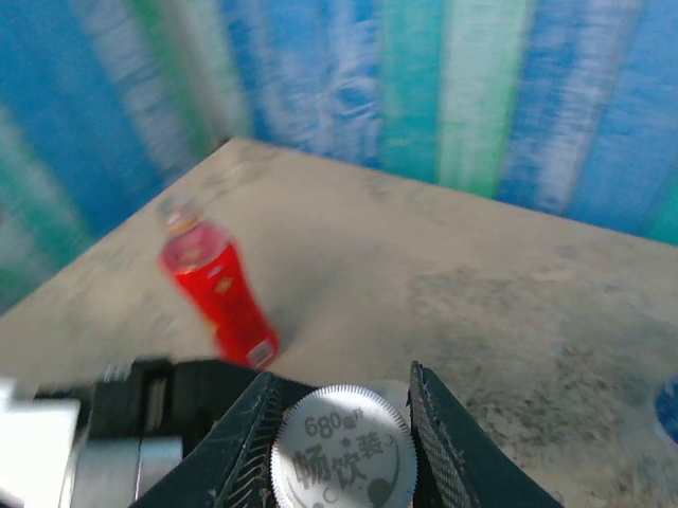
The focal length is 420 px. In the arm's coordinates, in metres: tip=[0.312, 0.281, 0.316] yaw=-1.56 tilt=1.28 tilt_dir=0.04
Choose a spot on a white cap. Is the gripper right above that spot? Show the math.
White cap: pixel (341, 457)
Spot straight below the gripper: (345, 392)
Offset right in the picture ≈ 0.000 m
Offset up in the picture ≈ -0.016 m
Picture right, in the arm's axes = (cos(yaw), sin(yaw)) = (cos(-1.56), sin(-1.56)) = (0.011, -1.000)
Picture up, in the arm's axes = (-sin(yaw), cos(yaw)) = (1.000, 0.011)
Move = offset right × picture right + offset up × picture up = 0.000 × (0.011, -1.000) + (-0.016) × (1.000, 0.011) = (-0.016, 0.000) m
Target = tip + move = (0.312, 0.281) + (-0.016, 0.000) = (0.296, 0.281) m
Length of the move = √((-0.016)² + 0.000²) = 0.016 m
Lined up (within 0.02 m)? 0.016 < 0.02, so yes
